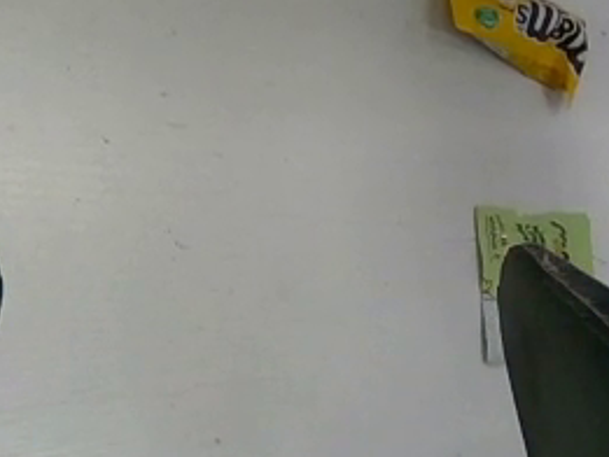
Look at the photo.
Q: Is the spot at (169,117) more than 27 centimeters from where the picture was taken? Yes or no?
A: yes
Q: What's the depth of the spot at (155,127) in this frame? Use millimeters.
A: 404 millimeters
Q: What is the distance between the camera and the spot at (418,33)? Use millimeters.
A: 518 millimeters
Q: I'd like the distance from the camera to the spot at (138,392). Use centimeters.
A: 38.6 centimeters
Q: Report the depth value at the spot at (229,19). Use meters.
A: 0.436 meters
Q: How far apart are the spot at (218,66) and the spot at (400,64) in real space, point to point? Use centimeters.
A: 12.2 centimeters
